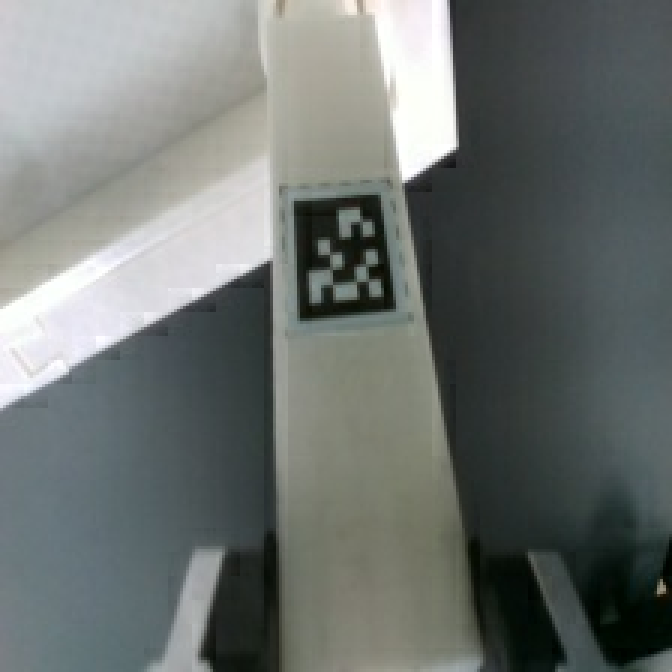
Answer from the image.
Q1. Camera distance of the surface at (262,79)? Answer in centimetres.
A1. Roughly 19.0 centimetres from the viewpoint.

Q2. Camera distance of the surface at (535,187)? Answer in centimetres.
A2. Roughly 23.7 centimetres from the viewpoint.

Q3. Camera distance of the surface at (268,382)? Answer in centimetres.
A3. Roughly 27.2 centimetres from the viewpoint.

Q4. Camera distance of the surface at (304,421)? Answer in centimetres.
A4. Roughly 8.7 centimetres from the viewpoint.

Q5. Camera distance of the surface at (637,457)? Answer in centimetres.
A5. Roughly 36.2 centimetres from the viewpoint.

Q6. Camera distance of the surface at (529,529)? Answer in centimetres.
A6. Roughly 38.9 centimetres from the viewpoint.

